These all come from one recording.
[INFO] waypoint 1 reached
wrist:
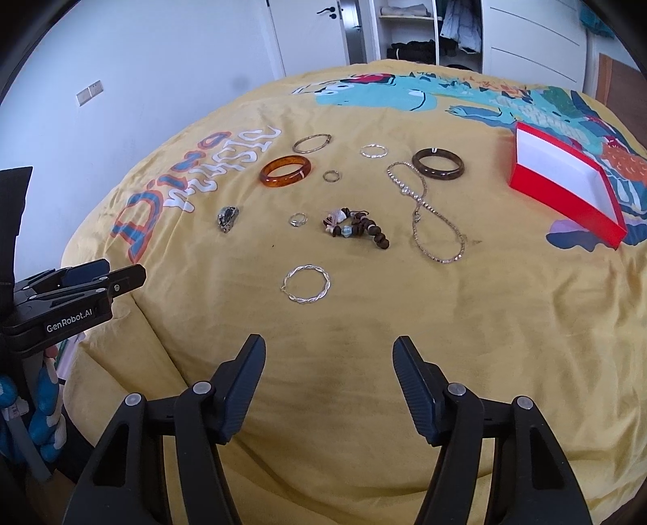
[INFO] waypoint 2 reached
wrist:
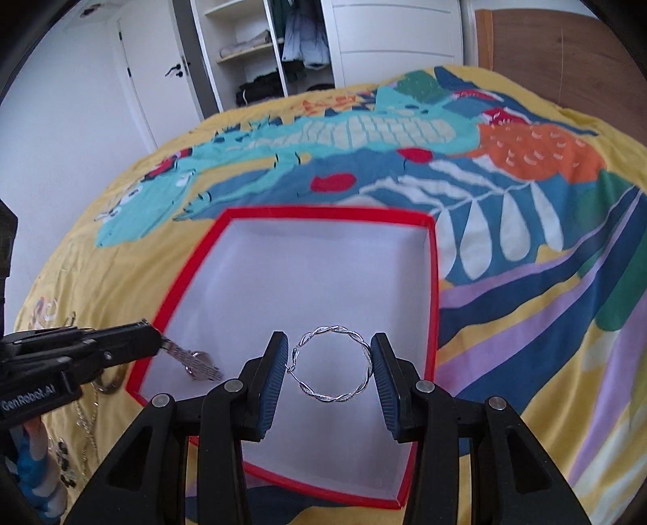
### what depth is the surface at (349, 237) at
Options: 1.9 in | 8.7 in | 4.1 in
8.7 in

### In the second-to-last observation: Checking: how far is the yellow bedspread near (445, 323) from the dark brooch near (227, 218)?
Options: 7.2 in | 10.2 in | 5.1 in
10.2 in

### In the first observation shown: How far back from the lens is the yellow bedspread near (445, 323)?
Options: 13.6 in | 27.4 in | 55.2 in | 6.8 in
6.8 in

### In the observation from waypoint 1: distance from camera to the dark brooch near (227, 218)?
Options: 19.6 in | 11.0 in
11.0 in

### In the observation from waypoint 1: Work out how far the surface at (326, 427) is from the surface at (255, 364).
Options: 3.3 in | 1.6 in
3.3 in

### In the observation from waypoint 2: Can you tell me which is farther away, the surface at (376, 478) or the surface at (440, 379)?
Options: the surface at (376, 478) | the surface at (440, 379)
the surface at (440, 379)

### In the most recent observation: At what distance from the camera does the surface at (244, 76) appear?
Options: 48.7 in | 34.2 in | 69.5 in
48.7 in

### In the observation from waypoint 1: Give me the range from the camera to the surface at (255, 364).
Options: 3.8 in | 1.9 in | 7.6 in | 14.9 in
3.8 in

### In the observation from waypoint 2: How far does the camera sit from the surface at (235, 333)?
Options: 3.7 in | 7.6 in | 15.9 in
7.6 in

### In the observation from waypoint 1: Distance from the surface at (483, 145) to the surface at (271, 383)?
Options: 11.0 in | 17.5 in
17.5 in

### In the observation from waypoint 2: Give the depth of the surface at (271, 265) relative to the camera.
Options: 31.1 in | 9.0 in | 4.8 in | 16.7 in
9.0 in

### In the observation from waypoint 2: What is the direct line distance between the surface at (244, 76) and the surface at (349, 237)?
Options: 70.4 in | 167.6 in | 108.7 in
70.4 in

